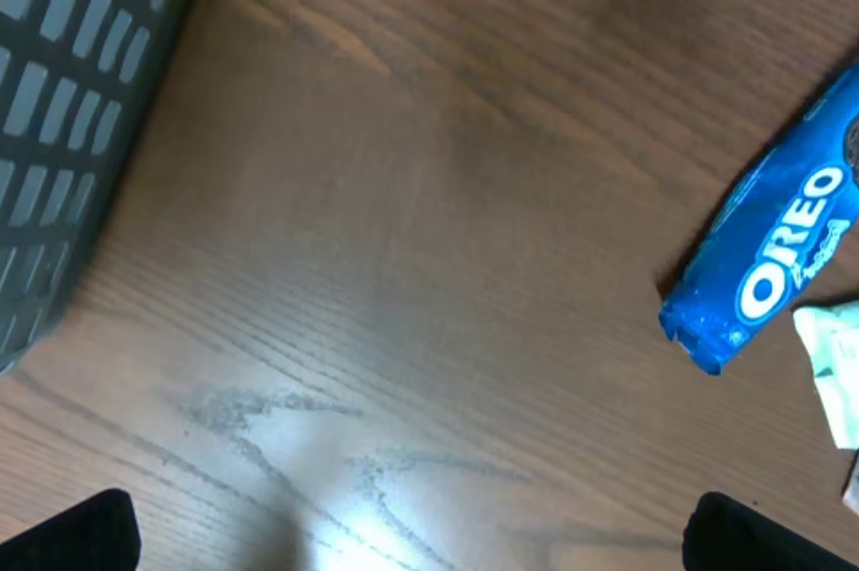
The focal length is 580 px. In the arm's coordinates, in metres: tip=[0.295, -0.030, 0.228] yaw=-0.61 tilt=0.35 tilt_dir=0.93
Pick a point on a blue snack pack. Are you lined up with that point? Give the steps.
Blue snack pack: pixel (790, 210)
Spot straight below the gripper: (399, 335)
Gap right in the picture ≈ 0.199 m
Gap up in the picture ≈ 0.072 m
Picture right, in the arm's axes = (cos(yaw), sin(yaw)) = (cos(-0.61), sin(-0.61)) = (0.820, -0.573)
Picture up, in the arm's axes = (-sin(yaw), cos(yaw)) = (0.573, 0.820)
Move = gap right × picture right + gap up × picture up = 0.199 × (0.820, -0.573) + 0.072 × (0.573, 0.820) = (0.204, -0.055) m
New position = tip + move = (0.295, -0.030) + (0.204, -0.055) = (0.499, -0.085) m
Distance to move = √(0.204² + (-0.055)²) = 0.211 m
Lined up (within 0.02 m)? 0.211 ≥ 0.02, so no
